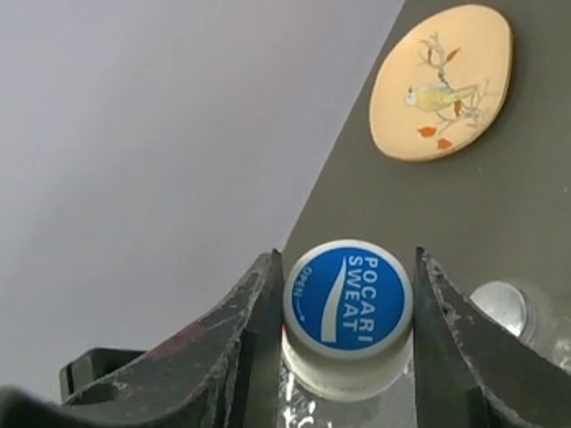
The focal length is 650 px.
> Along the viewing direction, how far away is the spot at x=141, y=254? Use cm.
80.9 cm
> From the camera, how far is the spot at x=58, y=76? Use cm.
70.2 cm
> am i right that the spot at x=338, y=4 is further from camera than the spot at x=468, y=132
yes
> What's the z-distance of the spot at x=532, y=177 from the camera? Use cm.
60.6 cm
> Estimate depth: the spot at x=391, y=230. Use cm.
72.5 cm
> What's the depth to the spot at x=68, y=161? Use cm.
73.2 cm
